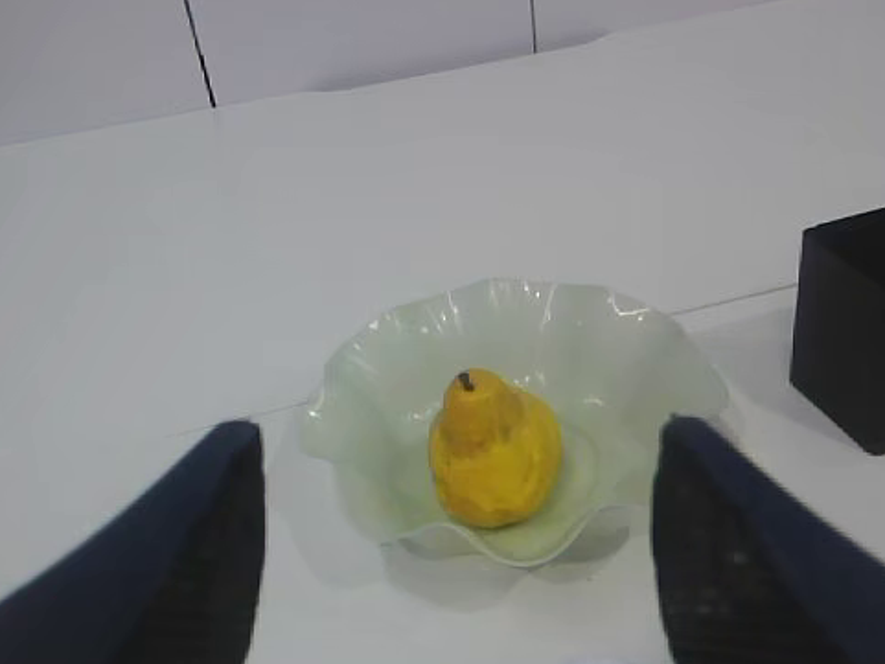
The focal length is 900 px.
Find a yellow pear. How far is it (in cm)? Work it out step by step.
Pixel: (495, 451)
Edge pixels: (432, 429), (556, 483)
Size in pixels = √((556 − 432)² + (483 − 429)²) = 135 px
Actual size ≈ 6.8 cm
Depth = focal length × actual size ÷ size in pixels = 900 × 6.8 ÷ 135 = 45.3 cm
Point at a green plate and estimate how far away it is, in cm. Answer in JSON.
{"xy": [644, 366], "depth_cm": 51.2}
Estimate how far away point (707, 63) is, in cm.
102.0
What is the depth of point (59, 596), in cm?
7.8
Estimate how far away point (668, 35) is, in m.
1.117
